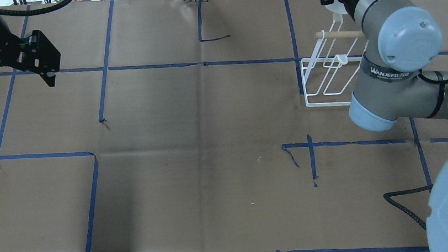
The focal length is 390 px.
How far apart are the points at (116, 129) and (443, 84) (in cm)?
65.5
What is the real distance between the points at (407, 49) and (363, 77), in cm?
8.6
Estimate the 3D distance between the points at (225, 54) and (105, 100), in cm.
32.6
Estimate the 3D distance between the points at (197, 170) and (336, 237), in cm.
32.4
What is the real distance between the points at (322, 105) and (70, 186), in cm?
61.3
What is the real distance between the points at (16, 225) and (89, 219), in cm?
15.8
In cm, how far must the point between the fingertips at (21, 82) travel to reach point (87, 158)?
34.2
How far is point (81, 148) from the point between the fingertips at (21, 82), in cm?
34.4
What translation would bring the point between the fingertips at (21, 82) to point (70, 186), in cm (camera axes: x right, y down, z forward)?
-2.0, 17.8, 29.5
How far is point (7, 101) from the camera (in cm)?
97.1
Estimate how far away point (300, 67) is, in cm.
95.6
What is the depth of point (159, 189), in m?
0.850
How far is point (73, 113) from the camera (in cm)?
94.5
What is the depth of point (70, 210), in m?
0.841
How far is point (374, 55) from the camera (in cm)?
56.1
